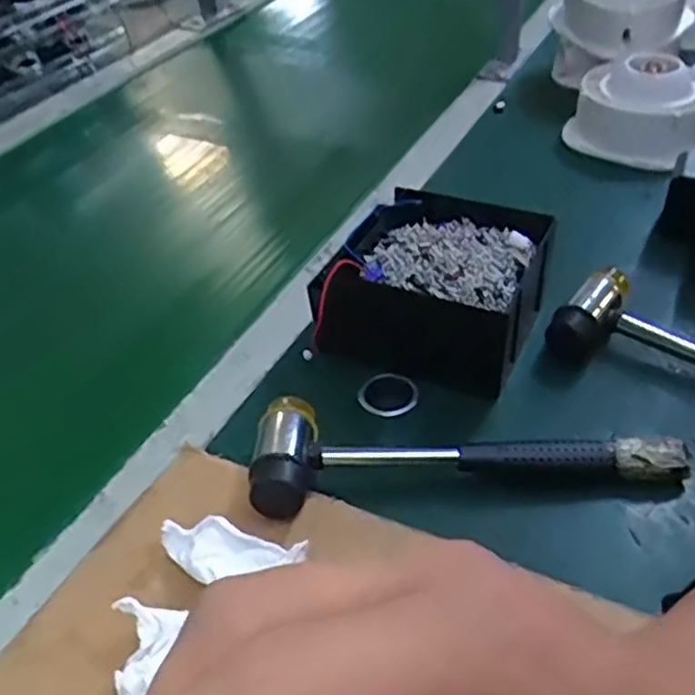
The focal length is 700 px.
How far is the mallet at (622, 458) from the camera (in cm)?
41.9
